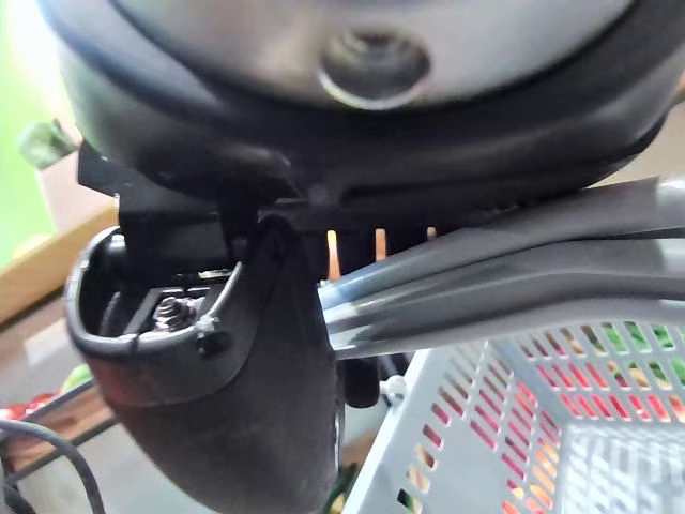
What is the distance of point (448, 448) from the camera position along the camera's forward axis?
219 millimetres

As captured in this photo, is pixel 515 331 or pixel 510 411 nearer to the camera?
pixel 515 331

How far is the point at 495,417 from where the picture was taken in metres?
0.249

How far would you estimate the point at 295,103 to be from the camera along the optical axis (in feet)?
0.175

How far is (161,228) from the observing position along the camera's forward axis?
0.061m

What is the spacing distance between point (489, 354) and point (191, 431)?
251mm

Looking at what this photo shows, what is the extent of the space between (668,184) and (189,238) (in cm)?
9.0

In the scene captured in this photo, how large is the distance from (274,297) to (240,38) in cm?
4.3

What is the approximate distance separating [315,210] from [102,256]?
0.042 meters

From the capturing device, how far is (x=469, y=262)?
74 millimetres

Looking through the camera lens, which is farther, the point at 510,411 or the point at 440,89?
the point at 510,411

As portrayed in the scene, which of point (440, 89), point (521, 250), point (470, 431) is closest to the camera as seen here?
point (440, 89)

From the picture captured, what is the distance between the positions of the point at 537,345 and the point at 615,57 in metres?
0.264

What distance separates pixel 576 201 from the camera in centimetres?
6.5

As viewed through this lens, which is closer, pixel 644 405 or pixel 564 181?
pixel 564 181

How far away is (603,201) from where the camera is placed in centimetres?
6.3

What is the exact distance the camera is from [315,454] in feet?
0.267

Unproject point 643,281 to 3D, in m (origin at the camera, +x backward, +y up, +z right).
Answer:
(-0.064, -0.004, 0.059)

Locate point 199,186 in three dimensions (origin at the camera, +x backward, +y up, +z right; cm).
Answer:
(-6.2, 1.4, -2.9)

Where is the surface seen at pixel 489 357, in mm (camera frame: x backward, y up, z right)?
(-261, -77, 113)

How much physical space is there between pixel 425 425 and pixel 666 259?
19.1 cm

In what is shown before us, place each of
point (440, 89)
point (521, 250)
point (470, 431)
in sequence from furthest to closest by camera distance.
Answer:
point (470, 431), point (521, 250), point (440, 89)

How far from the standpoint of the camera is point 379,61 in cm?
4.6
